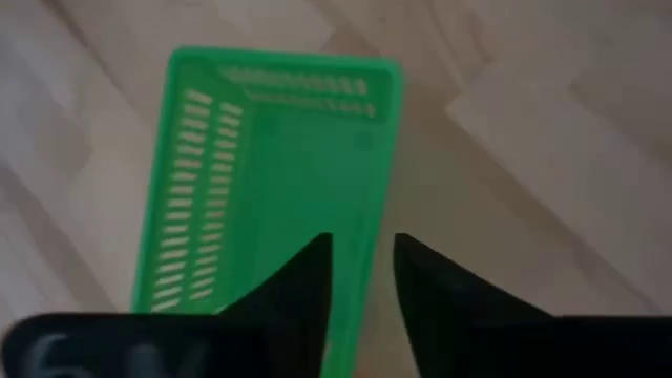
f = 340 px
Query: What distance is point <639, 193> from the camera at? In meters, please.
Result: 0.156 m
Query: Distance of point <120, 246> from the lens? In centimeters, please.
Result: 24.5 cm
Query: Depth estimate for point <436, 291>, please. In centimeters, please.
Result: 7.4 cm
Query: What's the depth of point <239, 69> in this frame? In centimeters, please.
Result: 15.1 cm
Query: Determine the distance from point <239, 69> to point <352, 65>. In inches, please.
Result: 2.1 in
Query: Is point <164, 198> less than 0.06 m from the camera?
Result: No
